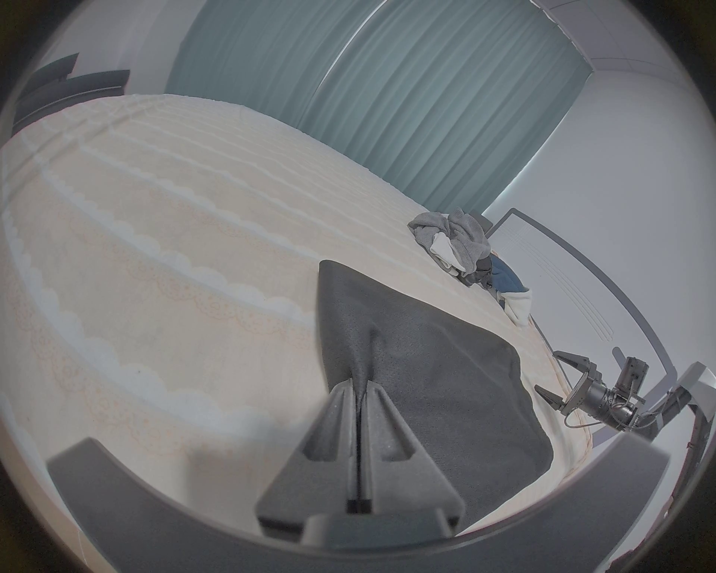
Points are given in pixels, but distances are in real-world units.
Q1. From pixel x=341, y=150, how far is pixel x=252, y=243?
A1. Approximately 153.9 cm.

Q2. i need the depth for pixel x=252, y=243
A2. Approximately 15.3 cm.

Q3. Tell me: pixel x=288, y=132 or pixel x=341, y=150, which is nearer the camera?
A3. Pixel x=288, y=132.

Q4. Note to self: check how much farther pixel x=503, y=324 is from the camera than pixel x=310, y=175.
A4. Approximately 7.4 cm.

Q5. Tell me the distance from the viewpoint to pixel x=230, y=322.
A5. Approximately 10.0 cm.

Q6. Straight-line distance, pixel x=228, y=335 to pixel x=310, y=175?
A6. Approximately 37.4 cm.

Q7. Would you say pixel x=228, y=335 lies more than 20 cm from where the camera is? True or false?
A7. False.

